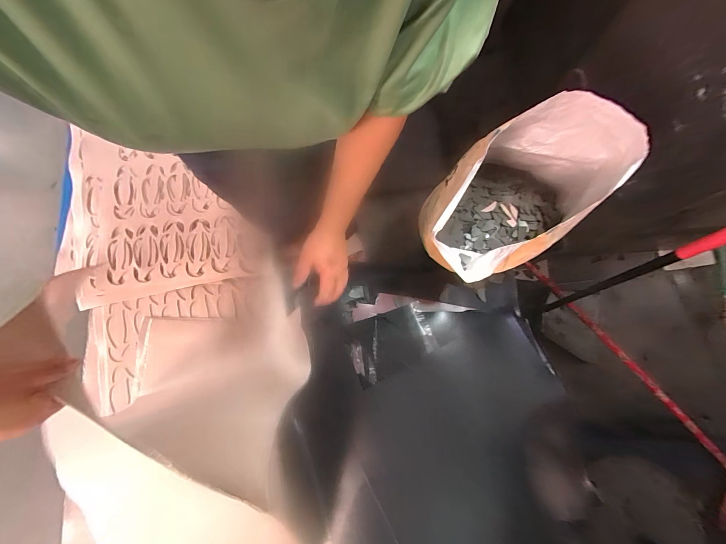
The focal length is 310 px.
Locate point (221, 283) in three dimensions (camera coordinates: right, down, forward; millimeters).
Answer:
(-466, 37, 1019)

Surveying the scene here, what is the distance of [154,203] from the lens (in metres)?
1.066

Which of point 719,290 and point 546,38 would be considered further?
point 719,290

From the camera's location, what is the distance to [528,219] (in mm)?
823

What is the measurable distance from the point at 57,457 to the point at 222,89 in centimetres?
96.1

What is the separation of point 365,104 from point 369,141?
9.6 centimetres

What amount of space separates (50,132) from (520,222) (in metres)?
1.819

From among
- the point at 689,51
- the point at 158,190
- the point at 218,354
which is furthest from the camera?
the point at 158,190

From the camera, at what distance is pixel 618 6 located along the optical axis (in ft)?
2.714

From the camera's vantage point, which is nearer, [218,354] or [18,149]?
[218,354]

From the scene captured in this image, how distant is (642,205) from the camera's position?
2.444 feet

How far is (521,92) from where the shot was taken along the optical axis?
1.104 meters

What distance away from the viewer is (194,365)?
0.934 meters

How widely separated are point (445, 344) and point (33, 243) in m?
1.666

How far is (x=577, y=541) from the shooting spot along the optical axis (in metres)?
0.813

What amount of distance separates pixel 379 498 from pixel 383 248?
33.44 inches

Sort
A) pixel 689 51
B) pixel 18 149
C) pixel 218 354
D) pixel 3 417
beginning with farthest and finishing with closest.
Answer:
pixel 18 149
pixel 218 354
pixel 689 51
pixel 3 417

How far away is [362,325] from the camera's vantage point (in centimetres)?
84.6

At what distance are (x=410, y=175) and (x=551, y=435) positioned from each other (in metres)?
1.042

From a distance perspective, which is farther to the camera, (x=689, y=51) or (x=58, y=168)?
(x=58, y=168)

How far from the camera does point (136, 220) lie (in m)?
1.054

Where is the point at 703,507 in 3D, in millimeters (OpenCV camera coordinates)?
(1012, 702, 913)

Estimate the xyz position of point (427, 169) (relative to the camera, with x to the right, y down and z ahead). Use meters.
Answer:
(0.275, -0.434, 1.298)
